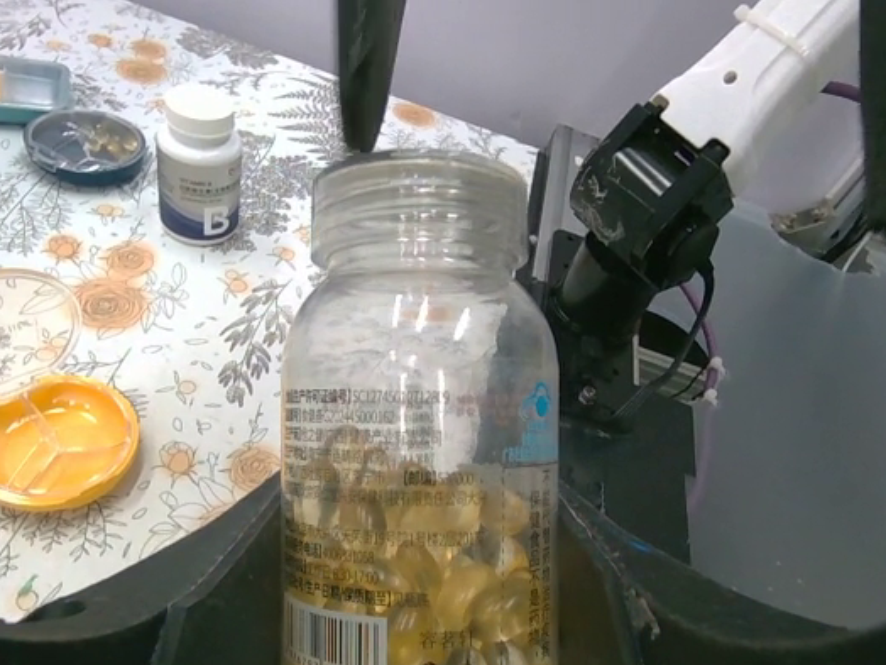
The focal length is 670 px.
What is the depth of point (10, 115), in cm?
45.4
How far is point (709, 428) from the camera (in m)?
0.454
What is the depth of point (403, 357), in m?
0.104
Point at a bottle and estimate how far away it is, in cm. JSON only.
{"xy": [420, 369], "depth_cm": 10.3}
